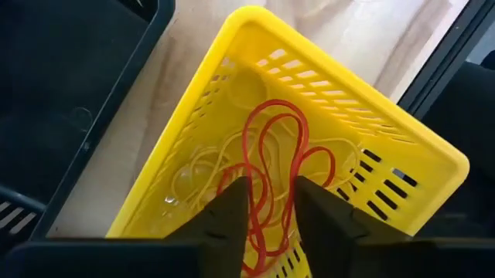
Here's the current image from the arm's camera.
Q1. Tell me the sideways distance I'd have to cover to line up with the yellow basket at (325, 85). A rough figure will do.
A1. Roughly 0.02 m right for the yellow basket at (325, 85).

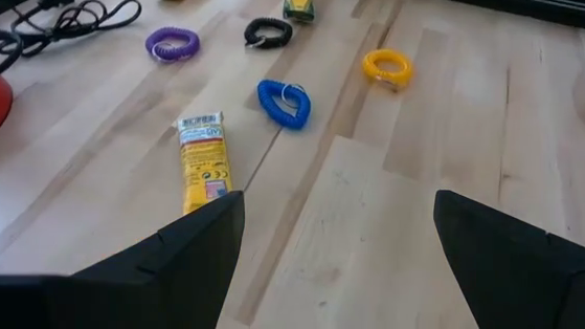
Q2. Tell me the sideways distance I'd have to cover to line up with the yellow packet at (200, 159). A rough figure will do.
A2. Roughly 0.09 m left for the yellow packet at (200, 159).

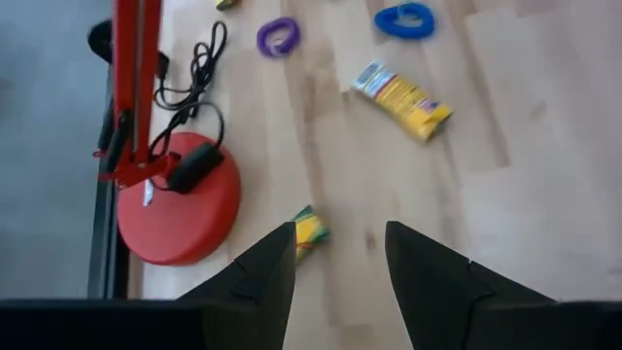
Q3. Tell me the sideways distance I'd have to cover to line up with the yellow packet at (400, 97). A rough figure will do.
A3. Roughly 0.07 m right for the yellow packet at (400, 97).

